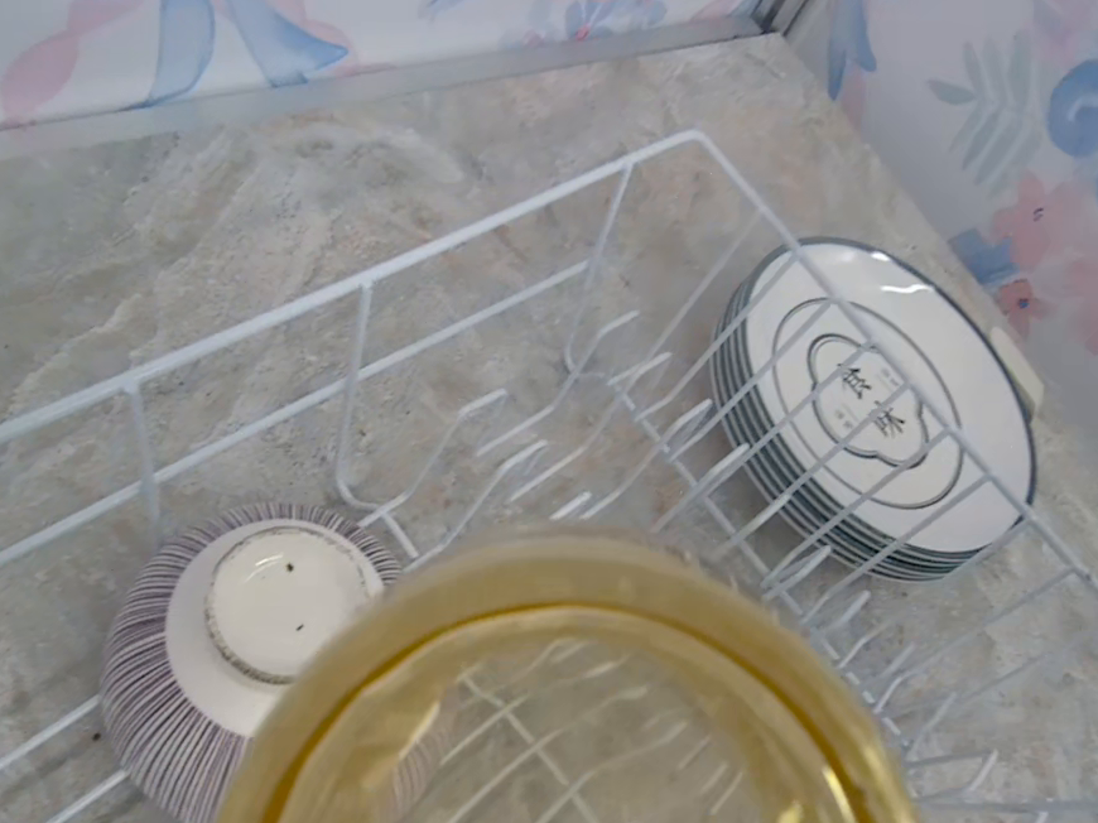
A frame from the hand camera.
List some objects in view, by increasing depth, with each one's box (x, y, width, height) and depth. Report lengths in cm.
1. white plate: [164, 519, 220, 218], 26.2 cm
2. white plate: [742, 240, 293, 317], 49.6 cm

